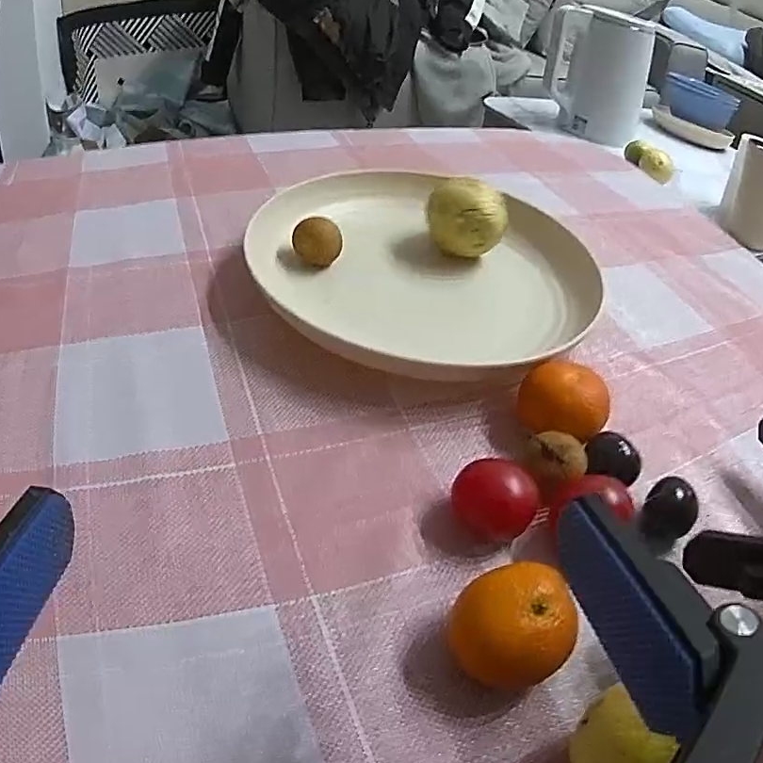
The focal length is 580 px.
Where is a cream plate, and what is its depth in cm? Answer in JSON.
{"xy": [518, 329], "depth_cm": 34.5}
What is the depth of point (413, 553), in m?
0.228
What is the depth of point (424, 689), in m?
0.180
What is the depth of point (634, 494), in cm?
24.9
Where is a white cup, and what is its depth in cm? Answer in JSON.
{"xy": [758, 189], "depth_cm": 68.3}
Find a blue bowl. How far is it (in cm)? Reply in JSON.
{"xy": [702, 100], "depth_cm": 112.6}
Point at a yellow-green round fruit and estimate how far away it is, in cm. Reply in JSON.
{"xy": [466, 218], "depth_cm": 38.6}
